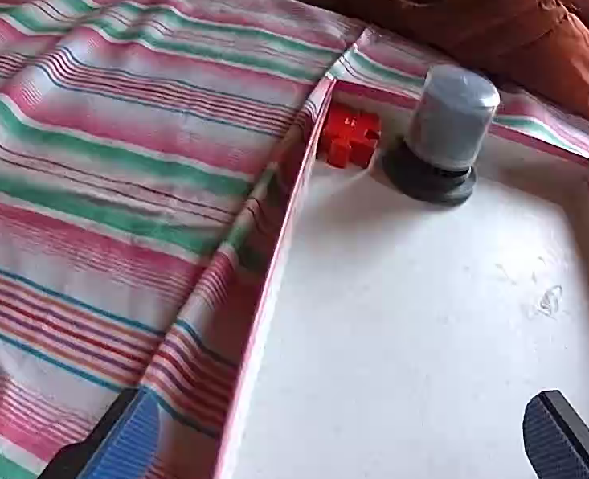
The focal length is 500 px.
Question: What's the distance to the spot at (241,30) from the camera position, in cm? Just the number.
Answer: 39.5

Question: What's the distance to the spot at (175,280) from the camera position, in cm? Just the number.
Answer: 21.9

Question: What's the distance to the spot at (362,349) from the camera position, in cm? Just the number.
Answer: 20.5

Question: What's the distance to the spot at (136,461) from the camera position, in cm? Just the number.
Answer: 9.7

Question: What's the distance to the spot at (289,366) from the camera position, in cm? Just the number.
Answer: 19.5

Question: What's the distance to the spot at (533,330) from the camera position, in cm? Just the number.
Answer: 22.2

